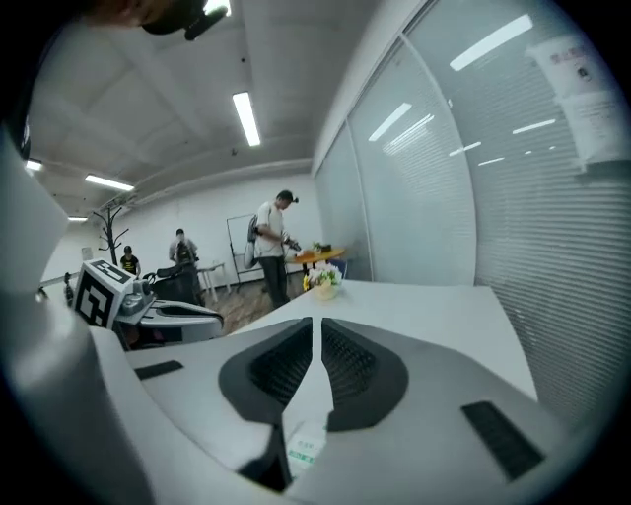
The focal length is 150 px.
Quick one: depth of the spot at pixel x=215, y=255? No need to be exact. about 379 centimeters
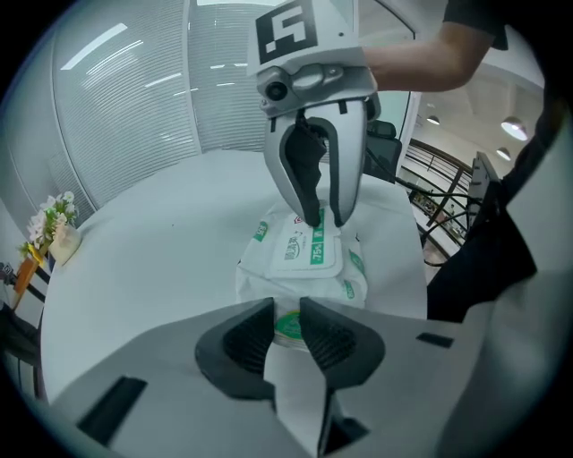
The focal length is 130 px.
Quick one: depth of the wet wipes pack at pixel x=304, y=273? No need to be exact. about 12 centimeters
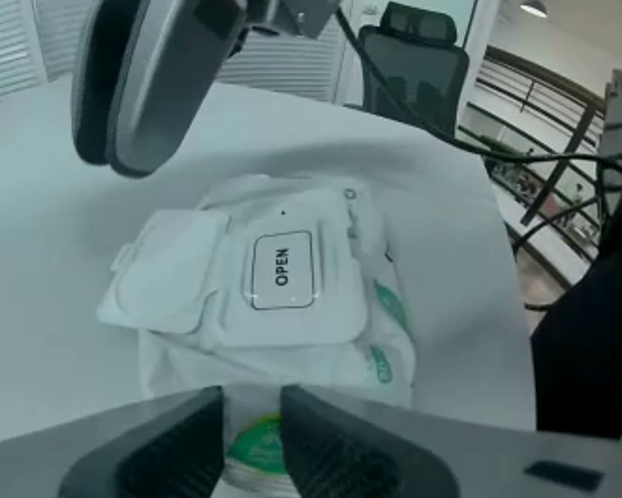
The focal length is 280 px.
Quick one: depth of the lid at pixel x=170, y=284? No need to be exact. about 13 centimeters
